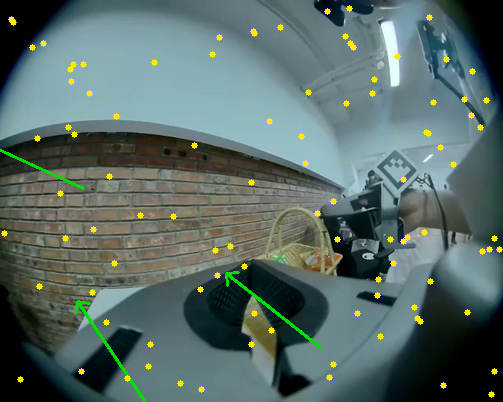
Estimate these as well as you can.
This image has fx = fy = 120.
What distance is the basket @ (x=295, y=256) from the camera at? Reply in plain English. The camera sees the basket @ (x=295, y=256) at a depth of 13.0 in.
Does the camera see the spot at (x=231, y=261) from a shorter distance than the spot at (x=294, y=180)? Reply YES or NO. YES.
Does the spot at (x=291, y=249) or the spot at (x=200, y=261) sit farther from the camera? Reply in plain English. Of the spot at (x=291, y=249) and the spot at (x=200, y=261), the more distant from the viewpoint is the spot at (x=200, y=261).
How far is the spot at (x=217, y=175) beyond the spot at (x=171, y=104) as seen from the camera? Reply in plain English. The spot at (x=217, y=175) is more remote from the camera than the spot at (x=171, y=104) by 11.0 in.
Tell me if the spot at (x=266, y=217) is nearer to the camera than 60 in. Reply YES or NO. YES.
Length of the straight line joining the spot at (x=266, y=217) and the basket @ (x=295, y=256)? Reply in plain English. The straight-line distance between the spot at (x=266, y=217) and the basket @ (x=295, y=256) is 20.8 in.
